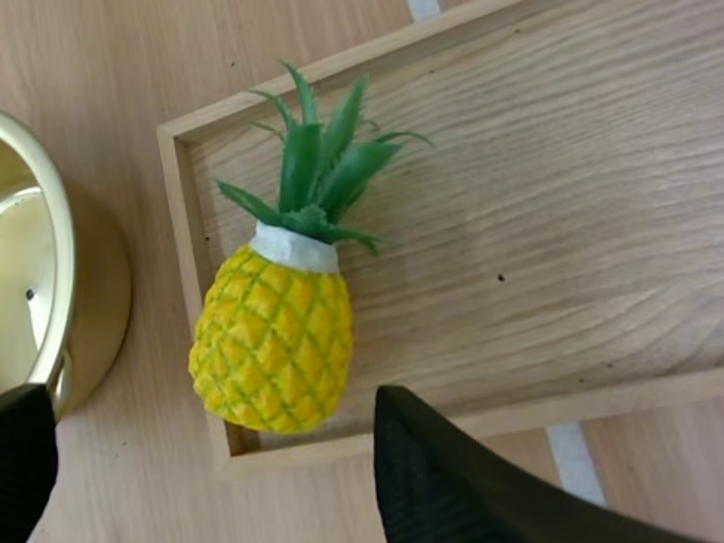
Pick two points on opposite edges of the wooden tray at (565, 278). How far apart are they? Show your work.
Actual size ≈ 16.0 cm
Opposite edges: (455, 9), (521, 429)
Size in pixels = √((521 - 455)² + (429 - 9)²) = 425 px
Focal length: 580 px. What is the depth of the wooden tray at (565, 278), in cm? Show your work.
Distance from the camera = focal length · actual size / size in pixels = 580 · 16.0 / 425 = 21.8 cm
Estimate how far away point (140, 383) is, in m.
0.28
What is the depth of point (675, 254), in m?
0.20
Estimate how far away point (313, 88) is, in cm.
25.0
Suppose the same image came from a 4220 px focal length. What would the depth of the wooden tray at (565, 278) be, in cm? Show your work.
Distance from the camera = focal length · actual size / size in pixels = 4220 · 16.0 / 425 = 158.9 cm
